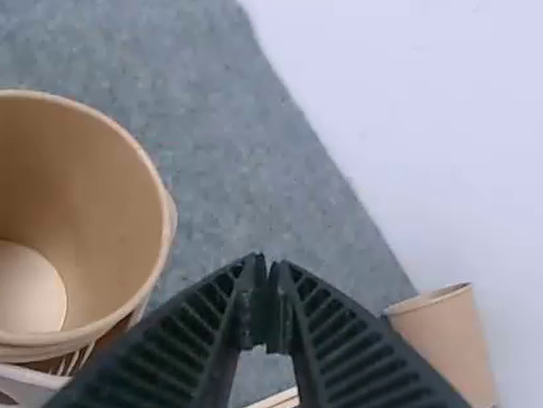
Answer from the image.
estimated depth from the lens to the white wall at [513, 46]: 16 inches
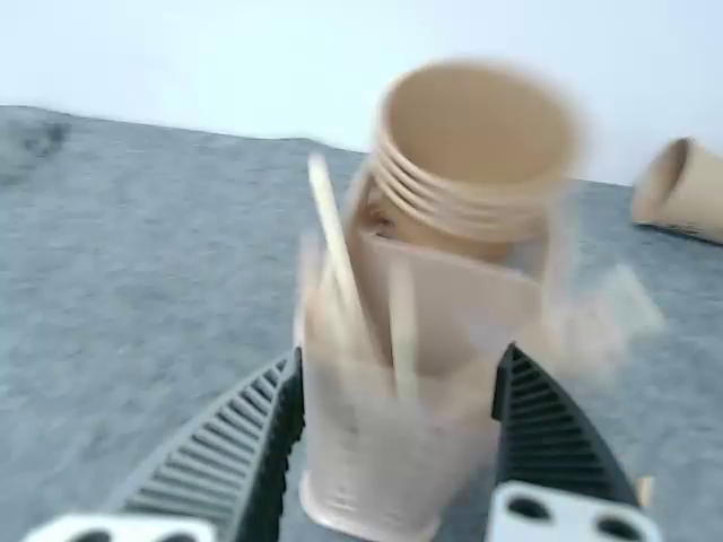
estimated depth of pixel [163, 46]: 16 inches
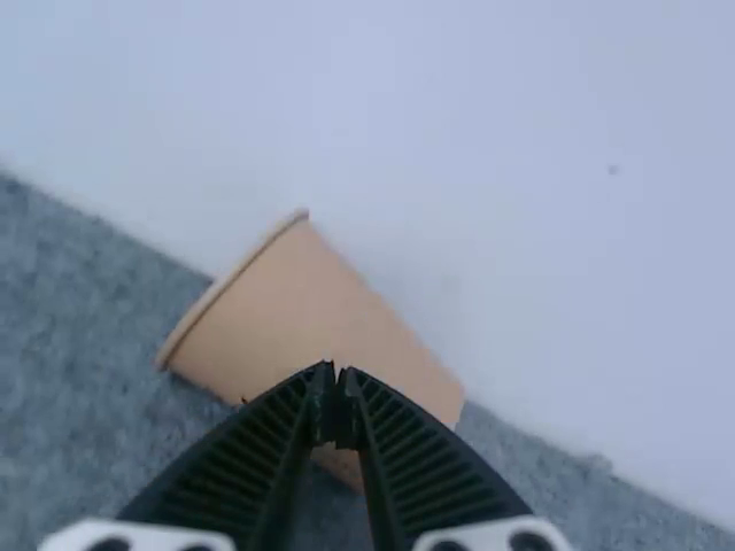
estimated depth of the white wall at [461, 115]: 8 inches
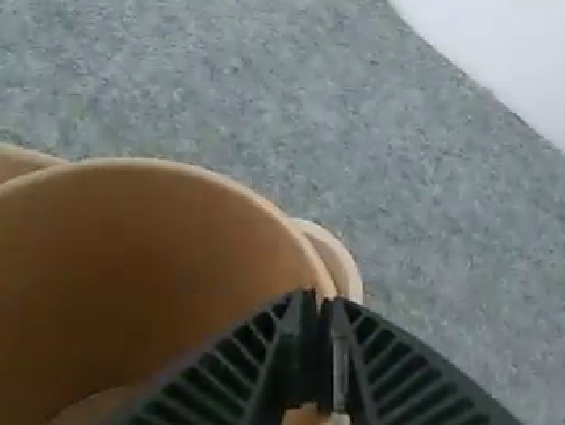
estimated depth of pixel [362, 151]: 15 inches
